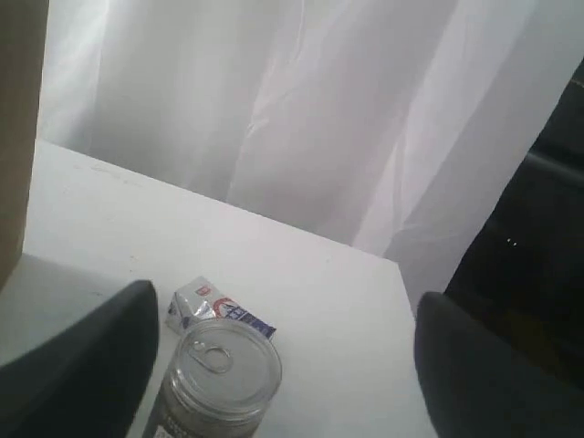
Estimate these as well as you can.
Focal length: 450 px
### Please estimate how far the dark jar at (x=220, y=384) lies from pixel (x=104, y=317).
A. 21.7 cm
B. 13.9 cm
A.

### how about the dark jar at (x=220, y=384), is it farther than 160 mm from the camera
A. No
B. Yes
B.

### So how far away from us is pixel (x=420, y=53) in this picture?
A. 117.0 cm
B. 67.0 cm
B.

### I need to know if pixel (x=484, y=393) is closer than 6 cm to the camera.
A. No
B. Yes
A.

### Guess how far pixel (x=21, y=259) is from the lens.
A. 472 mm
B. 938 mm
A.

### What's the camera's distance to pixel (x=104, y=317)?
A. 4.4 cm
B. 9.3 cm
B.

